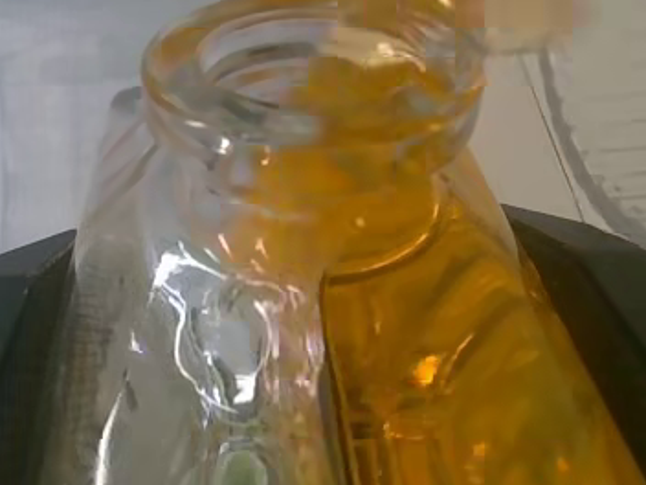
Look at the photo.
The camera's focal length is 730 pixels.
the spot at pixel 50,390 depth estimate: 7 centimetres.
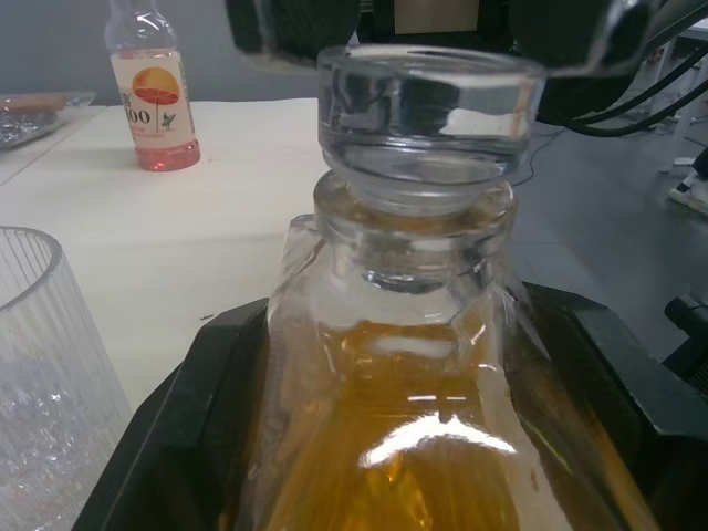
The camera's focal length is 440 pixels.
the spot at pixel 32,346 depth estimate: 12 centimetres.
